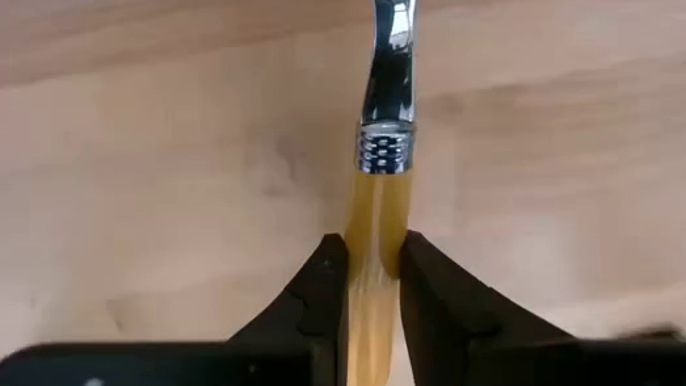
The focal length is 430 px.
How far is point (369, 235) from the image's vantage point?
0.320 feet

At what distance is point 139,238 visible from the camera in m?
0.120

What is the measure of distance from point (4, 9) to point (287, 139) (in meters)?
0.066

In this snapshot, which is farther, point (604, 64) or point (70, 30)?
point (604, 64)

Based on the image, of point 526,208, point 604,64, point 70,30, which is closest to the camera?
point 70,30

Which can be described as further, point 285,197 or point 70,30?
point 285,197

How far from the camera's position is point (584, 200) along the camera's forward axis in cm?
13.7

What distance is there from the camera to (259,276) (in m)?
0.137

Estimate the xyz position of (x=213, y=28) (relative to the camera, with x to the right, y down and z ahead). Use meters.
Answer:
(-0.029, -0.036, 0.092)

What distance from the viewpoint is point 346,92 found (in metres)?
0.104

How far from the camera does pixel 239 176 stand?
0.114m

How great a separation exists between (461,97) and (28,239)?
125 mm

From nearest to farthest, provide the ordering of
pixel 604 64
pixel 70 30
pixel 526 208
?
pixel 70 30 < pixel 604 64 < pixel 526 208

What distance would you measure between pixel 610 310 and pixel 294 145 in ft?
0.486

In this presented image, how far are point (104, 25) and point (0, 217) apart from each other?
2.49 inches

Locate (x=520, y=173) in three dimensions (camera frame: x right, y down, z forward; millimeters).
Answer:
(52, -6, 128)

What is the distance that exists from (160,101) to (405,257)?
0.221 feet

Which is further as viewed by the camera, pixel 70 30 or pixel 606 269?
pixel 606 269

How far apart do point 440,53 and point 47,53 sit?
8.9 centimetres

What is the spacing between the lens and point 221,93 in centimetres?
10.0

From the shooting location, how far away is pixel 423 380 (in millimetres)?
77

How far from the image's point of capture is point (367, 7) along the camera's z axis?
0.094 metres

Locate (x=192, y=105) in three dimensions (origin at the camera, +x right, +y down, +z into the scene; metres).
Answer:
(-0.037, -0.021, 0.101)
